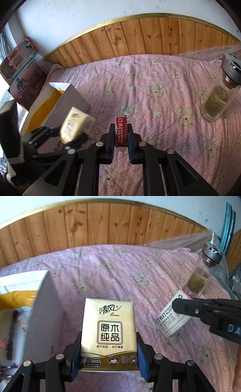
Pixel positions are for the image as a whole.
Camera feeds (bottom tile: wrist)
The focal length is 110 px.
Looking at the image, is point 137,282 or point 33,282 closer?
point 33,282

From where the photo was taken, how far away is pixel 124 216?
0.422 m

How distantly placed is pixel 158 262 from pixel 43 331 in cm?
46.8

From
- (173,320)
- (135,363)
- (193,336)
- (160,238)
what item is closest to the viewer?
(135,363)

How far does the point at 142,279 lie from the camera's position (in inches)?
14.12

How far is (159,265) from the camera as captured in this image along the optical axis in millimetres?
431

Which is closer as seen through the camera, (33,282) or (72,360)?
(72,360)

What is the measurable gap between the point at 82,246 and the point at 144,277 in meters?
0.302

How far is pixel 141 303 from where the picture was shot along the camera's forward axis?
290 mm

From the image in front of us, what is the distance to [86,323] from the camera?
10.2 cm

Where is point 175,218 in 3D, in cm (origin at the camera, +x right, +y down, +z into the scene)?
(29.7, -39.8, 46.1)

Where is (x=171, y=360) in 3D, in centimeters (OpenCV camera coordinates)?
(11.2, 13.5, 19.5)

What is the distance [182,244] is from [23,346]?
30.02 inches

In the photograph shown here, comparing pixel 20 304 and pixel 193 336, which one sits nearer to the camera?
pixel 20 304

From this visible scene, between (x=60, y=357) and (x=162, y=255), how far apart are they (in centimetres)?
55.8

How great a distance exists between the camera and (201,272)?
29.4cm

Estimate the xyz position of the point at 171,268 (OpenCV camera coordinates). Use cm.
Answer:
(21.1, -11.0, 43.9)

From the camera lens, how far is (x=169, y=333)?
0.518 ft

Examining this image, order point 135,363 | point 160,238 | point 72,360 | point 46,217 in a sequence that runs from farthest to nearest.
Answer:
1. point 160,238
2. point 46,217
3. point 135,363
4. point 72,360

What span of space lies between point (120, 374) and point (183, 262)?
548mm

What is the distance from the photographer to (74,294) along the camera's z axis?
0.927 feet

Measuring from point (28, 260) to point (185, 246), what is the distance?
0.844 metres

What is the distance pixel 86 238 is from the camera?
0.457 meters
